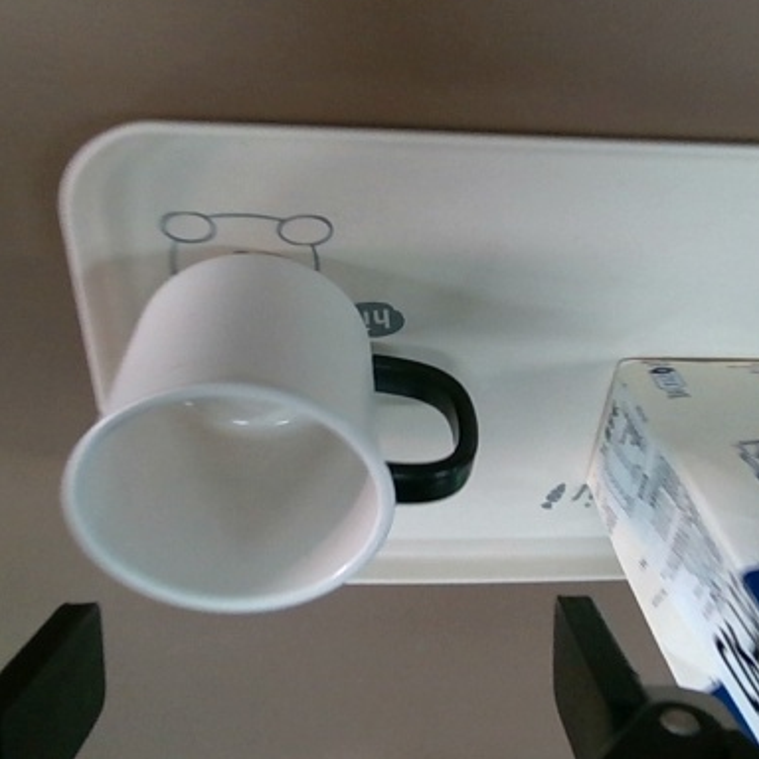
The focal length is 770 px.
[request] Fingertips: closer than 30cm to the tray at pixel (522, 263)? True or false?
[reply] True.
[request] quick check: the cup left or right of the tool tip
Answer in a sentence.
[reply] I'd say left.
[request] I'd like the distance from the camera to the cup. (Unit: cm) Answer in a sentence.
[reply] The cup sits about 28.4cm away.
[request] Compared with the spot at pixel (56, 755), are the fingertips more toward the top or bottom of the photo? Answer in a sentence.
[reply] The fingertips are nearer the top of the photo than the spot at pixel (56, 755).
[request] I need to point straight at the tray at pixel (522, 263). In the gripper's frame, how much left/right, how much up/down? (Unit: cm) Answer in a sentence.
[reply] Shift 6.2cm to the right and 7.5cm up.
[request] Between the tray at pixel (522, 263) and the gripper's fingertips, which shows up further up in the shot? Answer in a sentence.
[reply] In the shot, the tray at pixel (522, 263) appears further up.
